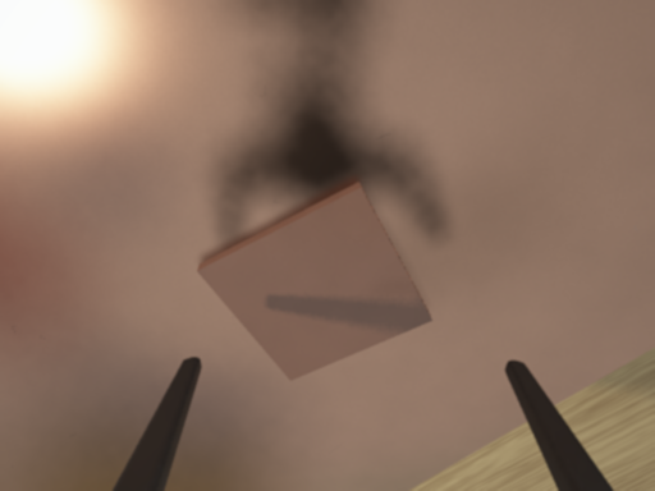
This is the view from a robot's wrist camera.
Can you tell how far the tile located at (319, 284) is from the camera?
Depth: 14.1 cm.
How long would a straight line from the surface at (110, 404) to the surface at (227, 17) be?
roughly 14.7 cm
What is the distance between the camera and the surface at (480, 362)?
That's 16.9 cm.
Does the surface at (227, 17) or the surface at (416, 189) sit farther from the camera?
My answer is the surface at (416, 189).
Say the depth of the surface at (110, 404).
Close to 17.1 cm.
How far from the camera would you say the surface at (362, 359) is?
The surface at (362, 359) sits about 16.5 cm away.
Determine the distance from the surface at (416, 189) to the tile located at (319, 284).
About 4.3 cm apart.
